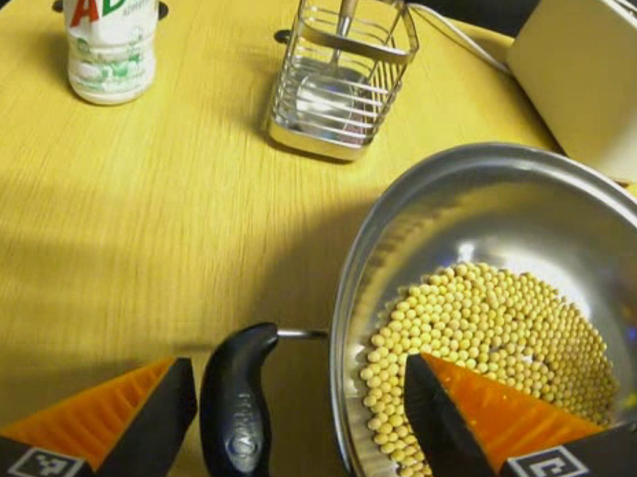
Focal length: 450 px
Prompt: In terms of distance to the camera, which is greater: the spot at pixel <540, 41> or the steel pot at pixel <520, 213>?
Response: the spot at pixel <540, 41>

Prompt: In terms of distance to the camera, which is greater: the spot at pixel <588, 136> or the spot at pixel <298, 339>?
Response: the spot at pixel <588, 136>

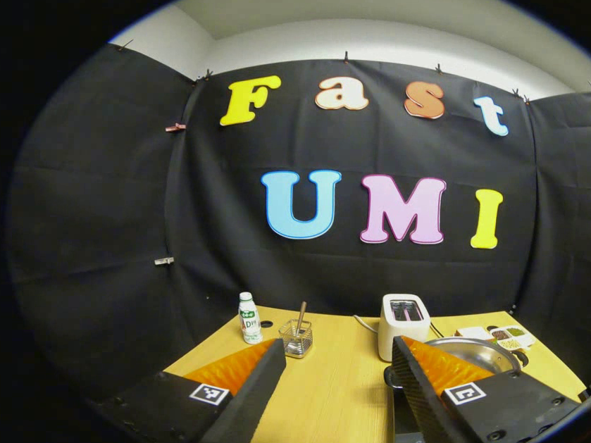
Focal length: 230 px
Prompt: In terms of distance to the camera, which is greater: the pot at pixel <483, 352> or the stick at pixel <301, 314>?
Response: the stick

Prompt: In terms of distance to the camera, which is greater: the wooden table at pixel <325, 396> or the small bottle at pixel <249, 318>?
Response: the small bottle

